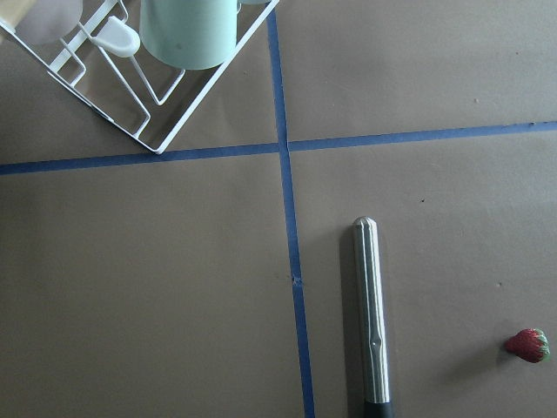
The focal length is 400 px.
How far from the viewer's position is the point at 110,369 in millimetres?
377

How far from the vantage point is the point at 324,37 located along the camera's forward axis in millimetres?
414

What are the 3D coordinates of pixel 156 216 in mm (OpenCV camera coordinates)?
(-118, 5, 390)

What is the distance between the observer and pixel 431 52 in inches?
16.59

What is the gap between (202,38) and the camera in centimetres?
29.0

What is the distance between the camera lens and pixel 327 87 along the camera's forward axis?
1.349 feet

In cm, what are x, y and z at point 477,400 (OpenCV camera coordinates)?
(19.6, 18.7, 39.9)

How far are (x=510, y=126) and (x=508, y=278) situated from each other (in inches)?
6.18

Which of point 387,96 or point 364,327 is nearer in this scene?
point 364,327

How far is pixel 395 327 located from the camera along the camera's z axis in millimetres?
399

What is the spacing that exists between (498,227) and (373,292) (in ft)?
0.491

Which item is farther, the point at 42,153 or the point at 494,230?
the point at 494,230

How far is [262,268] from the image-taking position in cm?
39.4

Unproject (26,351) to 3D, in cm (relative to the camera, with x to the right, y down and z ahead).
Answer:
(-23.4, 13.0, 37.3)

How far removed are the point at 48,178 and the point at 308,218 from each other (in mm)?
252

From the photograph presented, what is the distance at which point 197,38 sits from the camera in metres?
0.289

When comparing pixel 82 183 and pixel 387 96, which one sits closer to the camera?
pixel 82 183

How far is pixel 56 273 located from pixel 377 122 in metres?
0.345

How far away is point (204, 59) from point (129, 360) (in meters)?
0.277

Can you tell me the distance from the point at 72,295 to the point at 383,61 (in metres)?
0.383

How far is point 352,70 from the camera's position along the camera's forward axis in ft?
1.359
